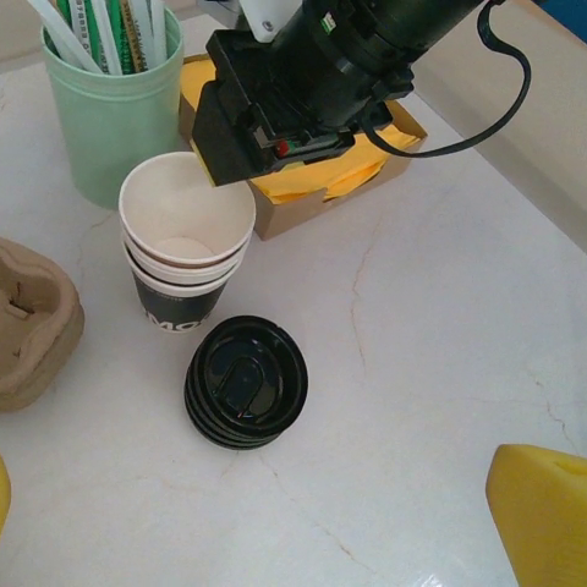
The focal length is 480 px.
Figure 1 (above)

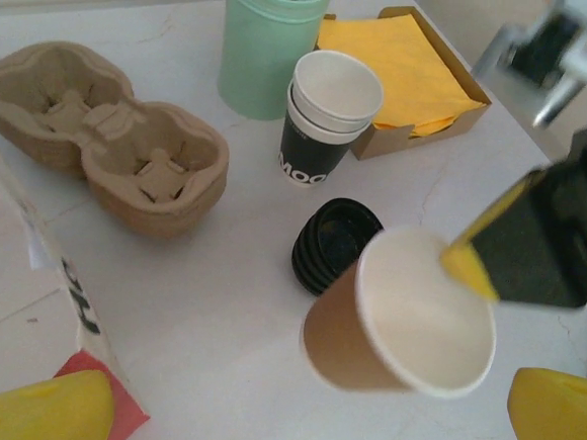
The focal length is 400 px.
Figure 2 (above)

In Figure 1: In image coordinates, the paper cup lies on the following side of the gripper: left.
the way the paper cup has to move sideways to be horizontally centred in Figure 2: left.
